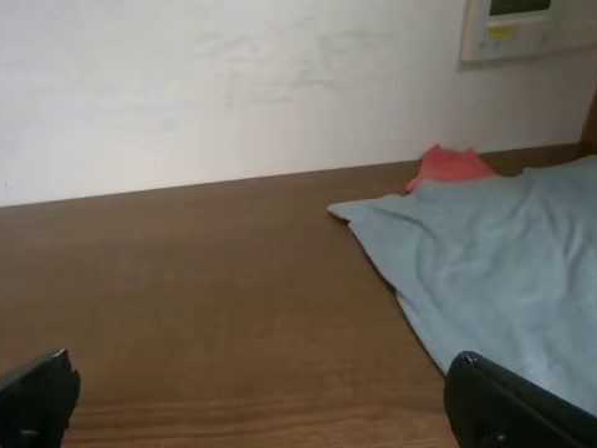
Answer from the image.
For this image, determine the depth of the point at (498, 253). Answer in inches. about 15.6 in
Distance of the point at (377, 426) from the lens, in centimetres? about 26.4 cm
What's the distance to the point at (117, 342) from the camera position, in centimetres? about 33.2 cm
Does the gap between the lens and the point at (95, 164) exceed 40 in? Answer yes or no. no
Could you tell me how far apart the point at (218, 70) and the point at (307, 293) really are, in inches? about 13.4 in
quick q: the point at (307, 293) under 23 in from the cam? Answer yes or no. yes
